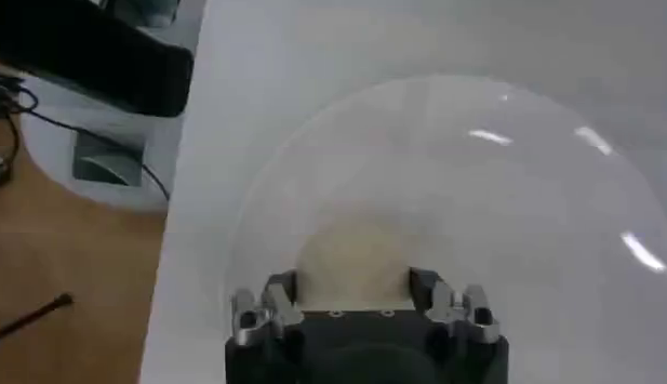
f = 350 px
Q1. What's the z-distance of the point at [578, 71] from the camera?
A1. 27.2 centimetres

Q2. Distance of the point at [599, 361] from camera < 10 centimetres?
A2. no

Q3. Order the point at [355, 144] and the point at [31, 339] by distance to the camera: which is closest?
A3. the point at [355, 144]

Q4. what depth is the point at [544, 180] at
A4. 25.1 centimetres

Q5. I'd like the distance from the camera to the point at [167, 130].
A5. 79.7 centimetres

Q6. how far away is the point at [223, 129] from the camera in this shot
A6. 27.9 centimetres

Q7. What's the distance between the point at [355, 144] and the point at [223, 129]?
A7. 10.7 centimetres

